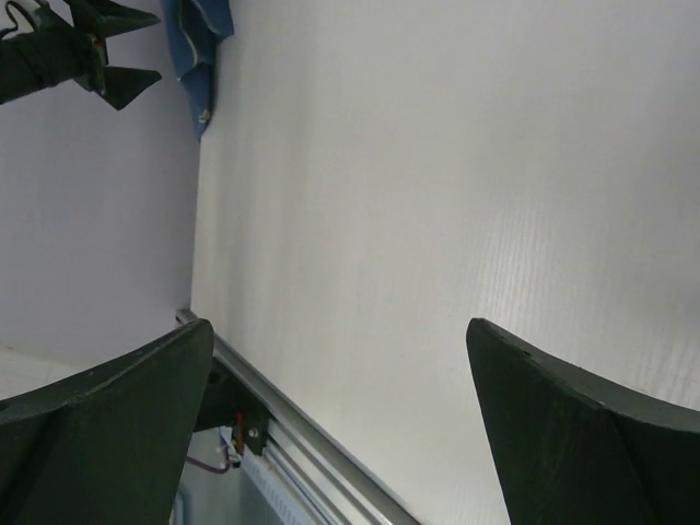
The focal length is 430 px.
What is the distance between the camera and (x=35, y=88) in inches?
19.17

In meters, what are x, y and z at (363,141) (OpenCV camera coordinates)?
(0.013, -0.117, 0.402)

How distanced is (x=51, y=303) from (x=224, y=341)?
1.099 feet

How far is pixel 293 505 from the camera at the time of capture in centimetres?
51.0

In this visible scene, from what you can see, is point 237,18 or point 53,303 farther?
point 53,303

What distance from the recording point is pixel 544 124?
0.266m

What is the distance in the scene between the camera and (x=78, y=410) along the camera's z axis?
0.074 metres

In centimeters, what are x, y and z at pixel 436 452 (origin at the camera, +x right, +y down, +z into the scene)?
(6.9, 14.7, 33.8)

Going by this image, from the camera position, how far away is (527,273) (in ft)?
0.906

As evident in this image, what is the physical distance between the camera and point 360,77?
1.328ft

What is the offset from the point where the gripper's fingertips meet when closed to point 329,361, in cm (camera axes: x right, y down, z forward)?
(-1.7, 7.9, 29.9)

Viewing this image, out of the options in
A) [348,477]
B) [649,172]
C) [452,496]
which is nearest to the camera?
[649,172]

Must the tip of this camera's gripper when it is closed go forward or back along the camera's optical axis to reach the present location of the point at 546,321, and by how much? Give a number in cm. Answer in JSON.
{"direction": "forward", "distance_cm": 11.8}

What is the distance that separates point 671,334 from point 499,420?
0.154 m

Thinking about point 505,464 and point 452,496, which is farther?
point 452,496

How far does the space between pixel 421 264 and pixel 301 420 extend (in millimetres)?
268

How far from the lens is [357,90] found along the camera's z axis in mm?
409

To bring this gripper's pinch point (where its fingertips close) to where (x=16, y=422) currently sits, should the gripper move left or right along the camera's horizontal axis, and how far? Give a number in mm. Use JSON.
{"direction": "left", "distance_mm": 45}

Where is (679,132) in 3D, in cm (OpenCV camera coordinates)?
(16.5, -6.7, 21.2)

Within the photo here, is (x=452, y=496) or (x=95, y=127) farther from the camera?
(x=95, y=127)

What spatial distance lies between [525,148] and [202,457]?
73.0 cm

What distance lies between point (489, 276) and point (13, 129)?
743 millimetres

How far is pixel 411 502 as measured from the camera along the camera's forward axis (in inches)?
14.27

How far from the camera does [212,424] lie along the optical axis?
59.8 centimetres

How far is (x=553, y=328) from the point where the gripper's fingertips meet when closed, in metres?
0.174

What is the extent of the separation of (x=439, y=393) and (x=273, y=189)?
325 millimetres

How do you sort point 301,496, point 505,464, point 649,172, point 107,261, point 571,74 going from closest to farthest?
point 505,464, point 649,172, point 571,74, point 301,496, point 107,261
